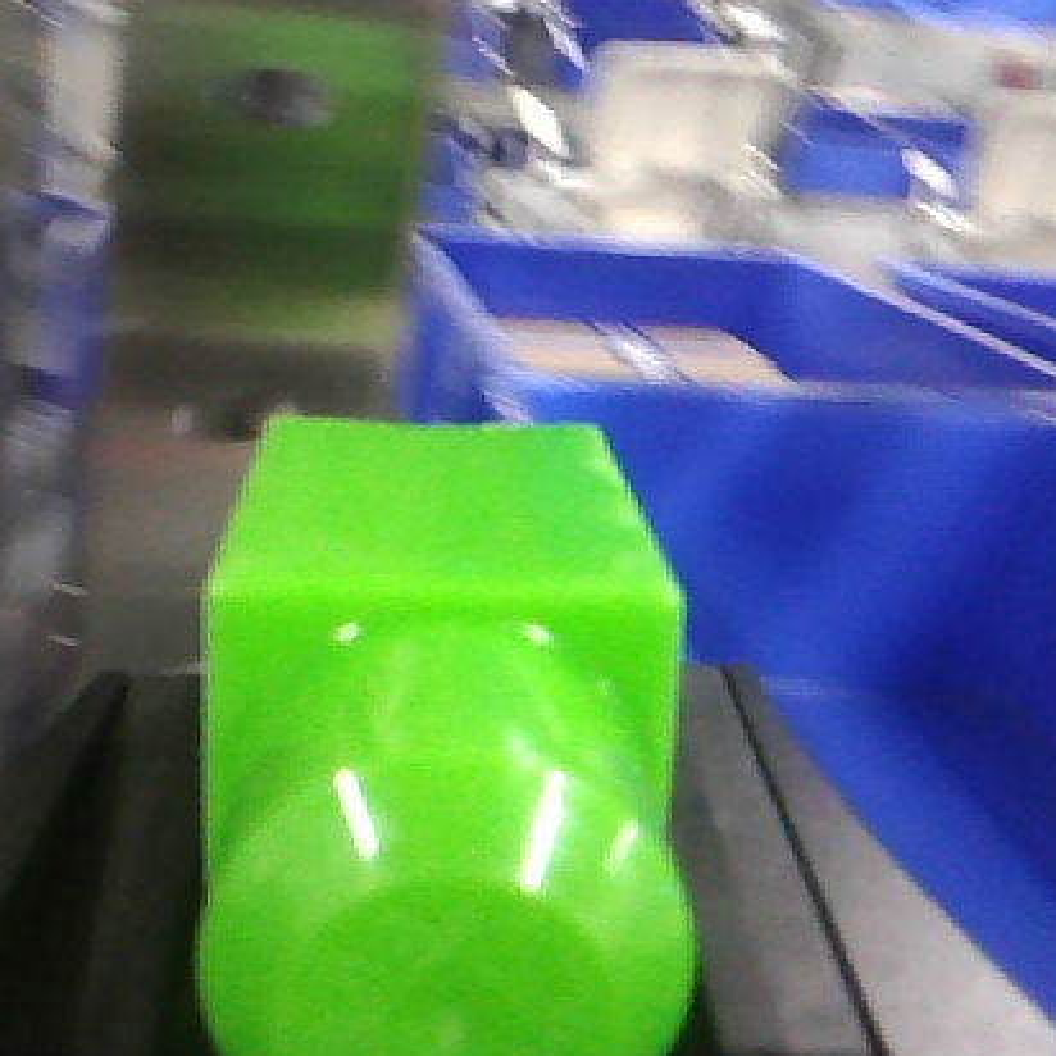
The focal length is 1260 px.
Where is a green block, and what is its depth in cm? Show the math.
Location: (444, 606)
Opposite edges: (203, 740), (675, 740)
Span in the image = 675 - 203 = 472 px
True span ≈ 3.3 cm
Depth = focal length × true span / span in the image = 1260 × 3.3 / 472 = 8.8 cm
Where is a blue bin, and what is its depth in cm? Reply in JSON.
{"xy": [995, 683], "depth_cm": 65.0}
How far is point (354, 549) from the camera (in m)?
0.092
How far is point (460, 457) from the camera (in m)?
0.111
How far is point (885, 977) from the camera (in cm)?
7.4
